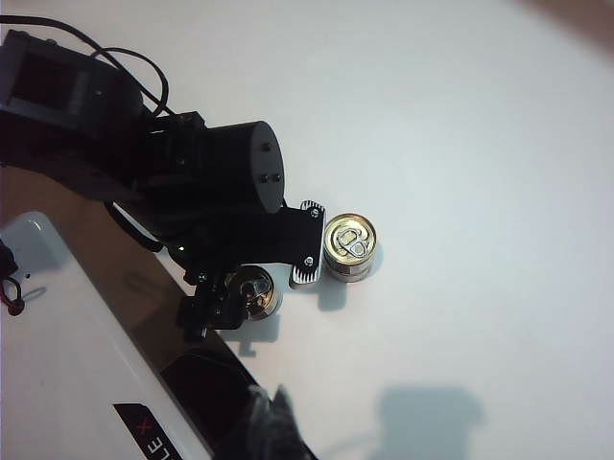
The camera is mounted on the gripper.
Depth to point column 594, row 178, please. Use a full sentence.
Point column 594, row 178 has a depth from the camera of 0.506 m.

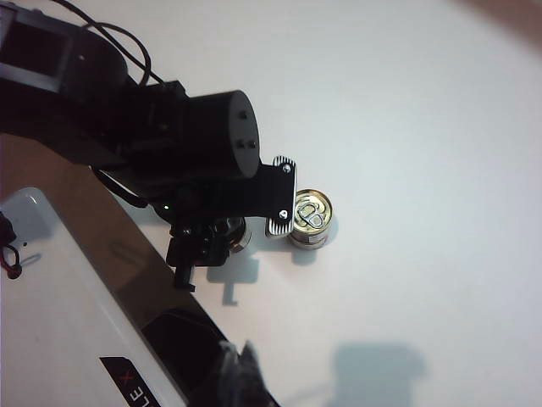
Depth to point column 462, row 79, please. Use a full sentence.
Point column 462, row 79 has a depth from the camera of 0.557 m.

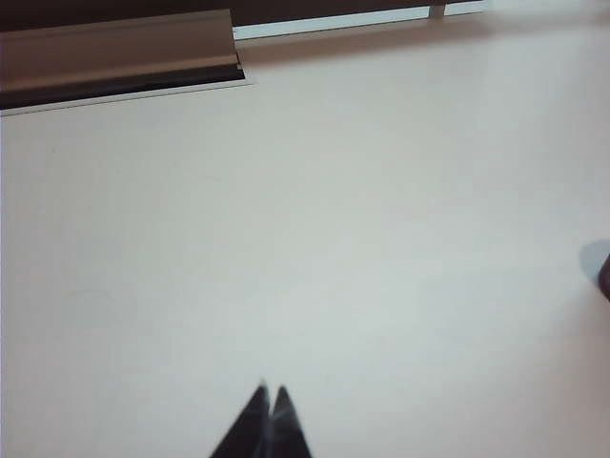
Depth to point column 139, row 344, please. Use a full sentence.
Point column 139, row 344 has a depth from the camera of 0.248 m.

